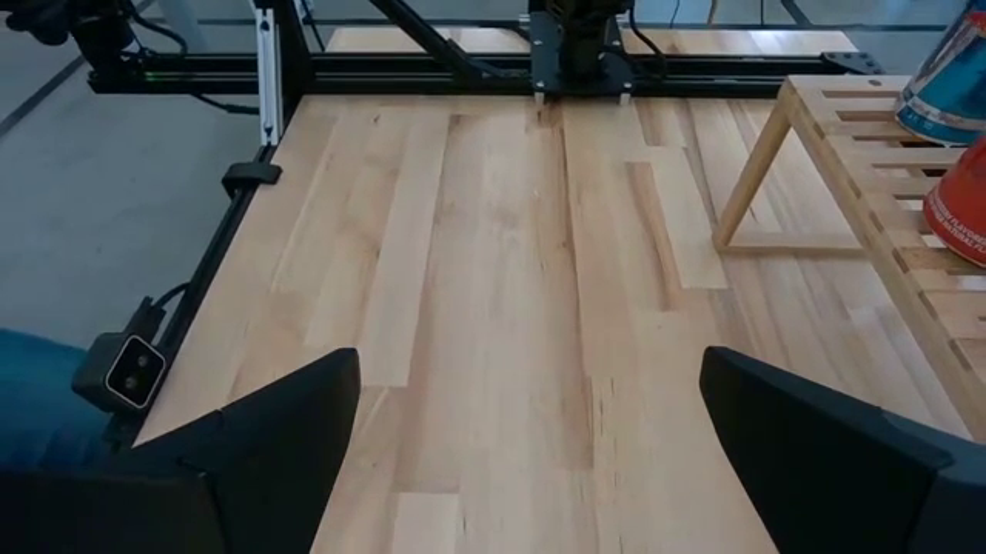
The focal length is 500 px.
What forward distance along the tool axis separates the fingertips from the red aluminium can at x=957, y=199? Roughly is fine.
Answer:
14 centimeters
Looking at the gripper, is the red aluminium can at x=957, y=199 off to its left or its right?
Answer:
Right
